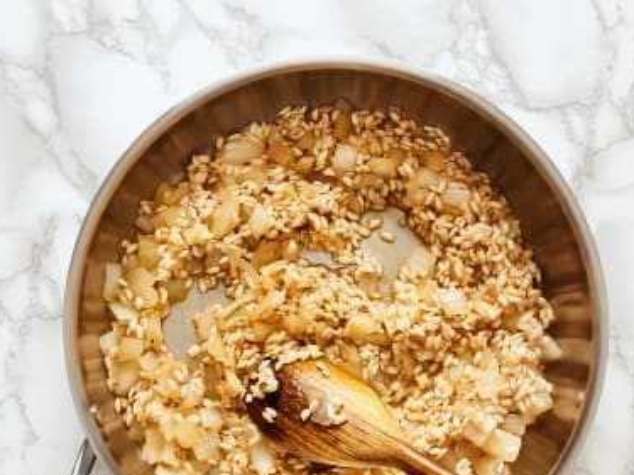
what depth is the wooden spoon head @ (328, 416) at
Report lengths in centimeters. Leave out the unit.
75.7

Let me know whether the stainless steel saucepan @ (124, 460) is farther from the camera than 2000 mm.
No

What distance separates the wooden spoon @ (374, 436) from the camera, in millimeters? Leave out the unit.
752

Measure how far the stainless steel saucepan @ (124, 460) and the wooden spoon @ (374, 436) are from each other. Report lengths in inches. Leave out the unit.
4.7

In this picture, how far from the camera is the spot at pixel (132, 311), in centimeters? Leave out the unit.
79.3

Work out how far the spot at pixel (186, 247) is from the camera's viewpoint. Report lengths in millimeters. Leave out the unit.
794

